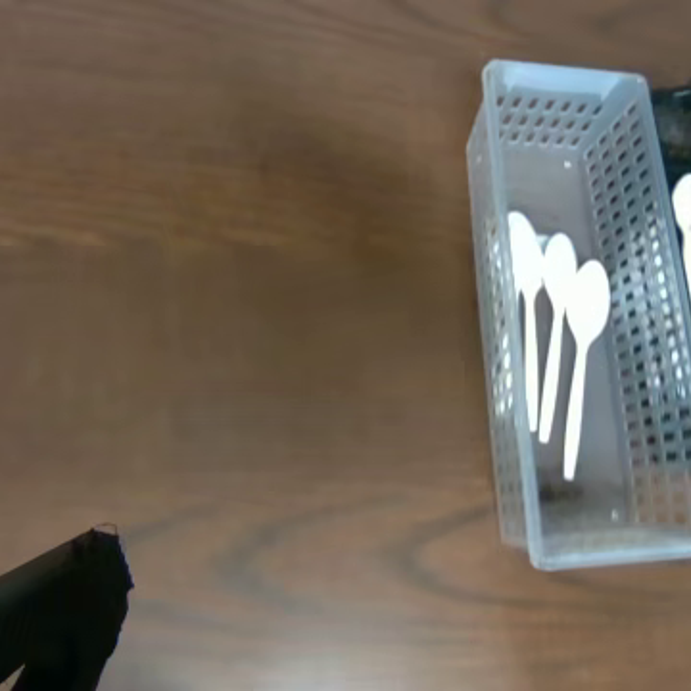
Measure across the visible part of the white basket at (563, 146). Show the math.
True span ≈ 33.7 cm
Edge pixels: (567, 68), (616, 563)
Apparent span = √((616 - 567)² + (563 - 68)²) = 497 px
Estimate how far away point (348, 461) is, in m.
0.432
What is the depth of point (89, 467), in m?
0.398
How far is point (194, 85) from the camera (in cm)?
48.3
